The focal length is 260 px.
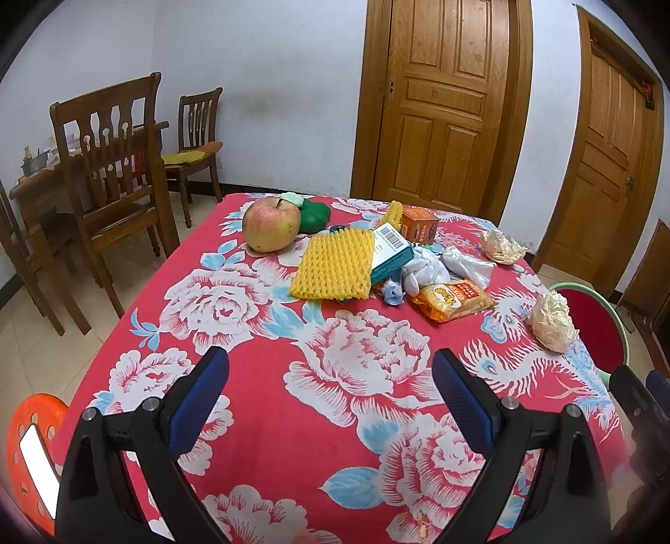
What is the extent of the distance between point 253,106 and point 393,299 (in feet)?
5.795

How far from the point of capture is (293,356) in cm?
20.6

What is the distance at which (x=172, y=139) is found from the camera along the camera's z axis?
1718mm

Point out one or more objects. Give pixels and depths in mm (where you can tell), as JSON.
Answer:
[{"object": "orange stool", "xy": [39, 406]}, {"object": "apple", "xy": [271, 224], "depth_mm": 287}, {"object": "red floral table", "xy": [251, 397], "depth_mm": 172}]

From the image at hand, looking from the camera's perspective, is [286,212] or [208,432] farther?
[286,212]

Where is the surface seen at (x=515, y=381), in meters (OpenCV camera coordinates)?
(0.171, 0.097, 0.181)

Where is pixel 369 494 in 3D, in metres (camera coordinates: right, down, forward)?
(0.024, 0.137, 0.118)

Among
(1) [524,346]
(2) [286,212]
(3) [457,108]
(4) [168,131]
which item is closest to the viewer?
(1) [524,346]

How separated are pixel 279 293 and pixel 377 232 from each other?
0.123 metres

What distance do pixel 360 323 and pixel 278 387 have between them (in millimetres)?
98

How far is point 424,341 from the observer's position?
0.223m

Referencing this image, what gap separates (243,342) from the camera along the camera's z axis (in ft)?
0.699

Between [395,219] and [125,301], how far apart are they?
52.06 inches

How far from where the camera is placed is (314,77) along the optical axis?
1.211 meters

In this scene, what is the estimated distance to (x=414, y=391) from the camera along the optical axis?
18.1cm

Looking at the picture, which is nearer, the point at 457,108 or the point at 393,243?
the point at 393,243

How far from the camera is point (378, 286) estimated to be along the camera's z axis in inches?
10.61

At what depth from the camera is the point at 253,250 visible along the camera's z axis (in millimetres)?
324
